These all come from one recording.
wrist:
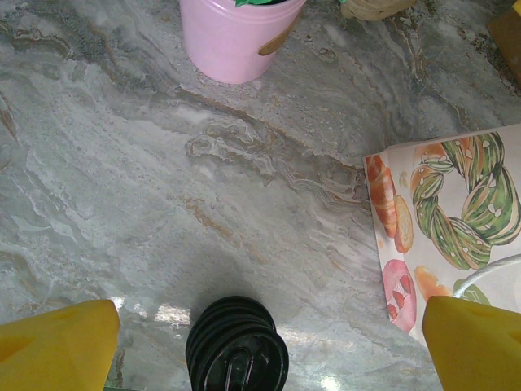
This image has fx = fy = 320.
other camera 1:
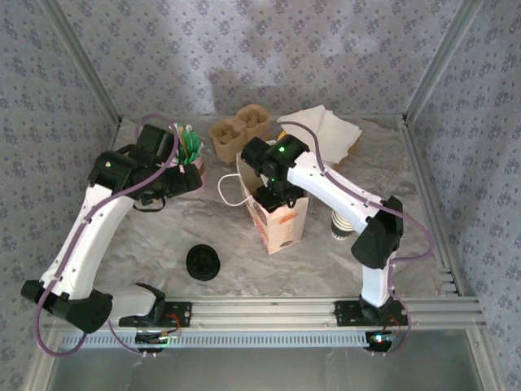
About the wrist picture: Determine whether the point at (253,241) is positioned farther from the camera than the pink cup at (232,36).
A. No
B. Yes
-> B
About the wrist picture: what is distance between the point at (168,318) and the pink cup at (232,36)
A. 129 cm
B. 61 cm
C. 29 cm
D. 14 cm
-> C
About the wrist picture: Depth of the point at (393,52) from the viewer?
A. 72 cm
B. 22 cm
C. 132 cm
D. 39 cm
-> D
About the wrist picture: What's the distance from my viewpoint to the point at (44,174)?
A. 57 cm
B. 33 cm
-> B
